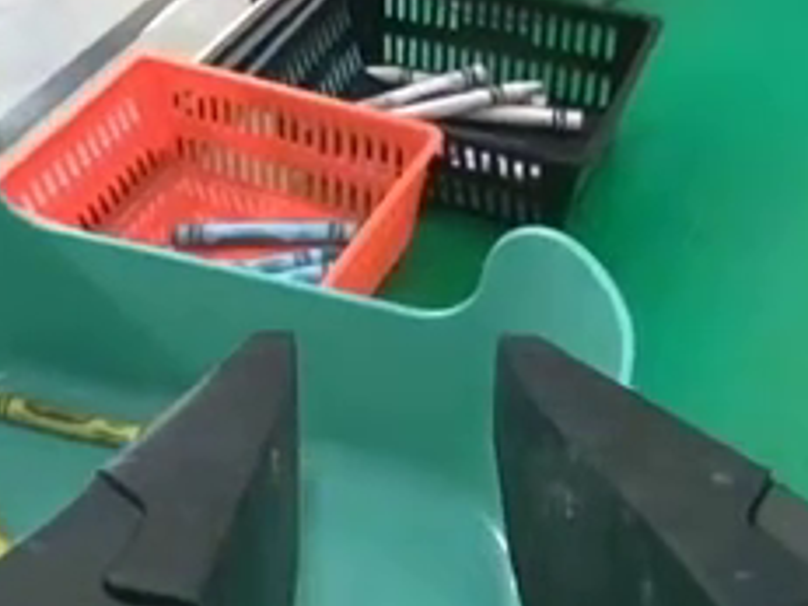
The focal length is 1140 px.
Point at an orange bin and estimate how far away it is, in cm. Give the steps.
Position in the image: (197, 145)
Opposite edges: (207, 218), (240, 75)
Span in the image = √((240 - 207)² + (218 - 75)²) = 147 px
Actual span ≈ 6.6 cm
Distance from the camera = focal length · actual span / span in the image = 1140 · 6.6 / 147 = 51.2 cm
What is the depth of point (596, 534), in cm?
7.9
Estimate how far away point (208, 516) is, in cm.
6.8
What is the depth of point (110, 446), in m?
0.408
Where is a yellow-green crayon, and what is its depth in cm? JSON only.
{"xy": [12, 408], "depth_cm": 42.2}
